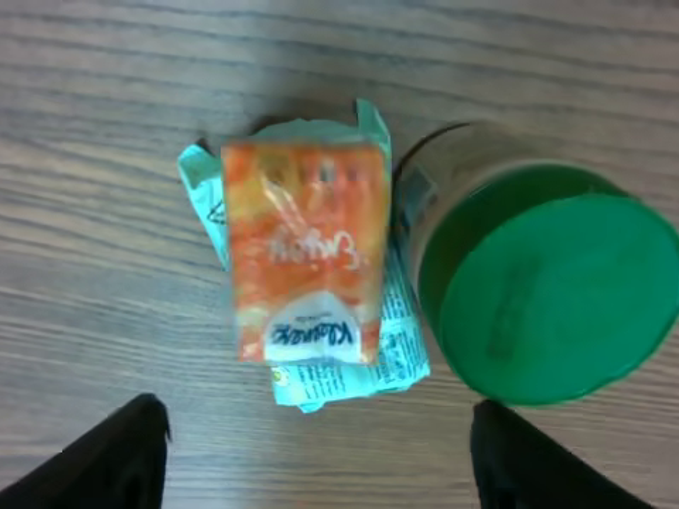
fingertips to the green-lidded jar = 5.4 cm right / 2.2 cm up / 3.0 cm forward.
Up/down to aim the gripper at the small orange packet located at x=307, y=191 (camera frame) = Up.
measured fingertip distance to the crinkled teal foil packet located at x=313, y=383 = 9.5 cm.
fingers to the green round lid forward along the gripper's pointing direction = 3.1 cm.
Wrist camera up/down from the gripper axis toward the green round lid = Up.
